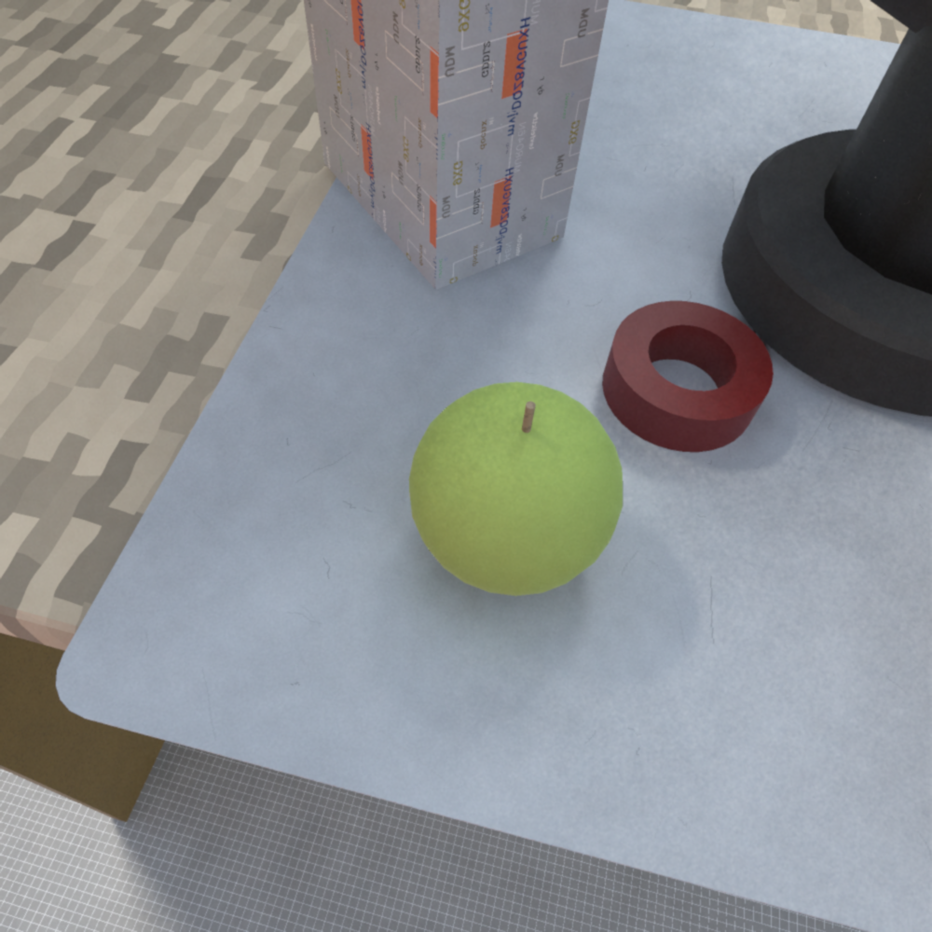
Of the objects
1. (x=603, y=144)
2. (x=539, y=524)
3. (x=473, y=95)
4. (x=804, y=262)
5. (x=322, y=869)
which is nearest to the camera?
(x=539, y=524)

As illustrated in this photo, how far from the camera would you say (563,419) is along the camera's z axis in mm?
197

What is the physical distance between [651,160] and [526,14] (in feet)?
0.497

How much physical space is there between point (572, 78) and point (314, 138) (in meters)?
0.155

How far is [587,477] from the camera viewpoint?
19.1 centimetres

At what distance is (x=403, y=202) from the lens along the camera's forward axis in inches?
11.54

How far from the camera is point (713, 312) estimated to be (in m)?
0.277

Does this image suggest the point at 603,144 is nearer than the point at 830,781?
No

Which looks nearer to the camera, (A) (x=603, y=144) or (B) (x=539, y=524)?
(B) (x=539, y=524)

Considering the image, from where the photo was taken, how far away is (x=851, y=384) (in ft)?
0.895

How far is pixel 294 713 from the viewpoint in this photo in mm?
206

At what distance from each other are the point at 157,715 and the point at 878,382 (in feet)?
0.869

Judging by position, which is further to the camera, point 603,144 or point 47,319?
point 603,144

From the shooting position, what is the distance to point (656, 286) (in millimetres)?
312

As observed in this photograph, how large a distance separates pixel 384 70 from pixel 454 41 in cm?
4.4

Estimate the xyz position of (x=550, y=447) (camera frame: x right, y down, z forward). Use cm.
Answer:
(2.2, -0.5, 19.1)

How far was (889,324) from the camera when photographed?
0.255 meters

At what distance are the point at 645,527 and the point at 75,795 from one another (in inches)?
29.63

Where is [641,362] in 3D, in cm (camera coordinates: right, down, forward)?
(6.3, -3.7, 26.1)

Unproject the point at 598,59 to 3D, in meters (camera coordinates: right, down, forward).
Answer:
(0.076, -0.233, 0.417)

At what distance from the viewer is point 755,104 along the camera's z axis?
397 mm

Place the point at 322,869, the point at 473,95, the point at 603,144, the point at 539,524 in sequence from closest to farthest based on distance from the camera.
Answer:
the point at 539,524, the point at 473,95, the point at 603,144, the point at 322,869

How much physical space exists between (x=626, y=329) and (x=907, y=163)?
10.5 cm
